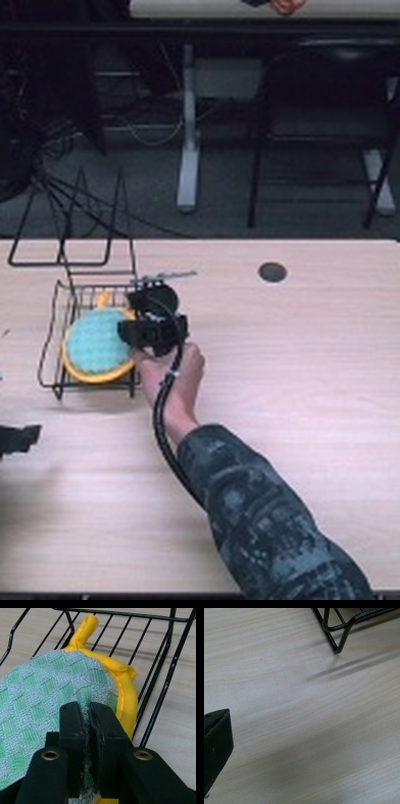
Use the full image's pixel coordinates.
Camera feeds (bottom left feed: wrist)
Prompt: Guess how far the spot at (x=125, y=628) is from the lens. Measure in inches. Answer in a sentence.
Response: The range from the camera to the spot at (x=125, y=628) is 9.5 inches.

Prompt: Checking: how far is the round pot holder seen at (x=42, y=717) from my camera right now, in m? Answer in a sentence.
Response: The round pot holder seen at (x=42, y=717) is at a depth of 0.118 metres.

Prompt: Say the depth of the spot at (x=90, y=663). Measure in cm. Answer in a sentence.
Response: The range from the camera to the spot at (x=90, y=663) is 13.1 centimetres.

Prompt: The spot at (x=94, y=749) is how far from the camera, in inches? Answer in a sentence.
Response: The distance from the camera to the spot at (x=94, y=749) is 3.4 inches.

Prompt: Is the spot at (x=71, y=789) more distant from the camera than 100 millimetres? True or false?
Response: False.

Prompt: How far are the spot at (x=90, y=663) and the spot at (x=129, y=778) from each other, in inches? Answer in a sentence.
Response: The real-world distance between the spot at (x=90, y=663) and the spot at (x=129, y=778) is approximately 3.1 inches.

